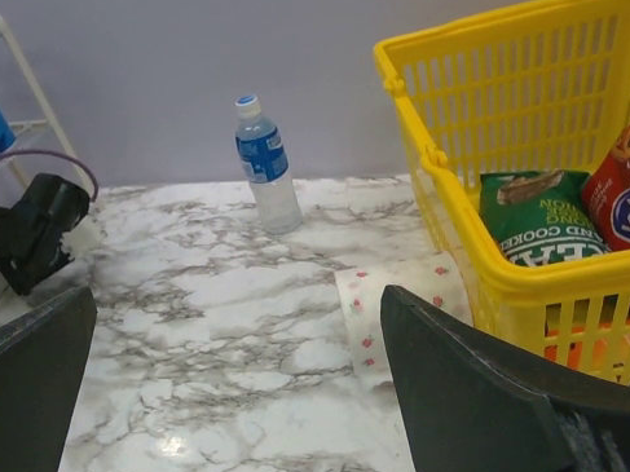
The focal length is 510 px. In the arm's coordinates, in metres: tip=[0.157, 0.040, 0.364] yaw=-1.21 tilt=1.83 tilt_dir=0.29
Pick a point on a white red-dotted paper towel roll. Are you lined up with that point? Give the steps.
White red-dotted paper towel roll: pixel (434, 278)
Going straight down, the gripper lands: below the picture
Gap right in the picture: about 0.119 m
Gap up in the picture: about 0.256 m
Picture right, in the arm's axes = (cos(yaw), sin(yaw)) = (cos(-1.21), sin(-1.21)) = (0.353, -0.936)
Picture up, in the arm's axes = (-sin(yaw), cos(yaw)) = (0.936, 0.353)
Move = gap right * picture right + gap up * picture up = 0.119 * (0.353, -0.936) + 0.256 * (0.936, 0.353) = (0.282, -0.021) m
Goal = tip + move = (0.157, 0.040) + (0.282, -0.021) = (0.439, 0.019) m
Length of the move = sqrt(0.282^2 + (-0.021)^2) = 0.283 m
Lined up (within 0.02 m)? 0.283 >= 0.02, so no
